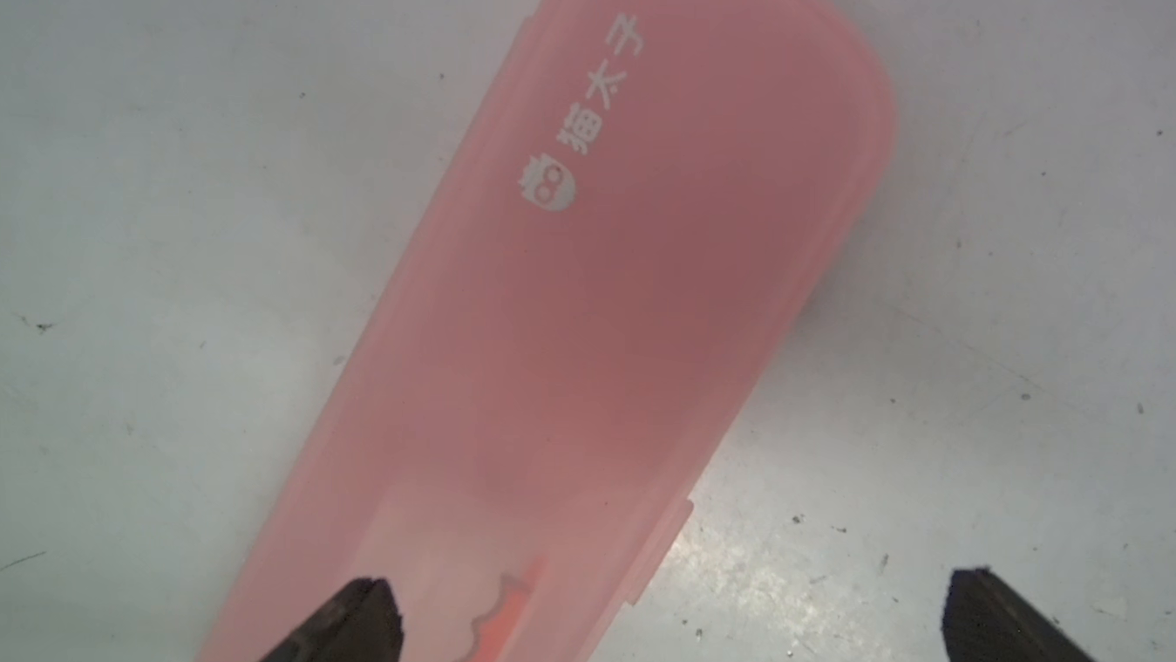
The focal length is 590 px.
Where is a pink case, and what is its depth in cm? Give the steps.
Pixel: (656, 185)
Edges: (383, 296), (705, 464)
Size in the image = sqrt((705 - 383)^2 + (464 - 296)^2) = 363 px
True size: about 8.1 cm
Depth = focal length * true size / size in the image = 590 * 8.1 / 363 = 13.2 cm
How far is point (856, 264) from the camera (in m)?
0.13
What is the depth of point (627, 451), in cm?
13.4
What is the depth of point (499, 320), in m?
0.13
